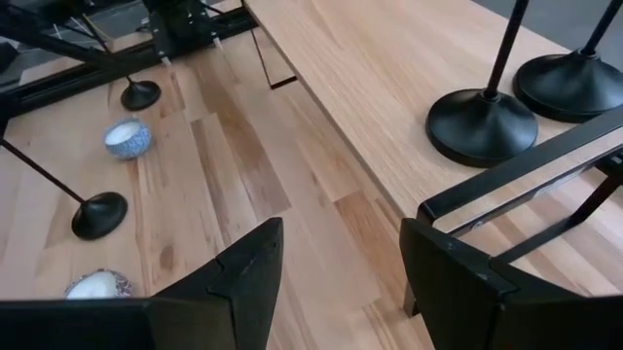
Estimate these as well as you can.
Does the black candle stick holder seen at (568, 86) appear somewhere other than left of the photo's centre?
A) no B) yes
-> B
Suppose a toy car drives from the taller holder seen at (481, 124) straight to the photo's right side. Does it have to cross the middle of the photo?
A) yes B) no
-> B
